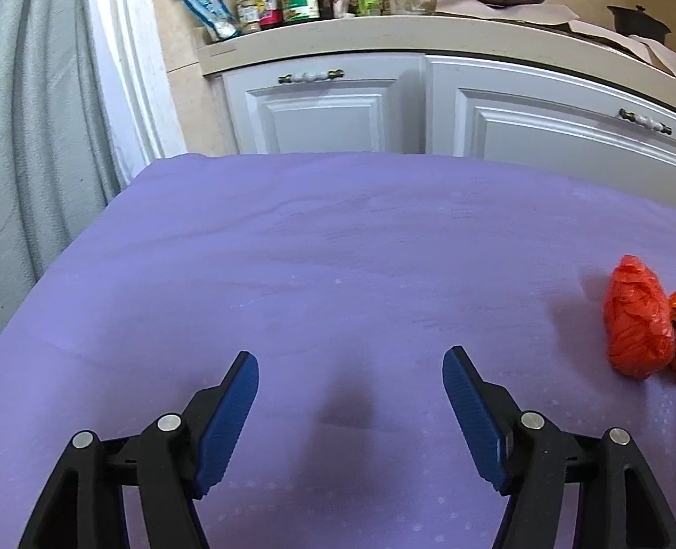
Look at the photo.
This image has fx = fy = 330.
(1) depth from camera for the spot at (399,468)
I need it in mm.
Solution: About 118 mm from the camera.
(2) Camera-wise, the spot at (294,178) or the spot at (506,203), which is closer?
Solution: It's the spot at (506,203).
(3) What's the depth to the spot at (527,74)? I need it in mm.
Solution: It's roughly 354 mm from the lens.
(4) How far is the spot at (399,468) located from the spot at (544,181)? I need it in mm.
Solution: About 297 mm apart.
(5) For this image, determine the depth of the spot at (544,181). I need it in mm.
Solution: Close to 272 mm.
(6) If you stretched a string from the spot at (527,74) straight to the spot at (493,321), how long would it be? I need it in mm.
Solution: Close to 418 mm.
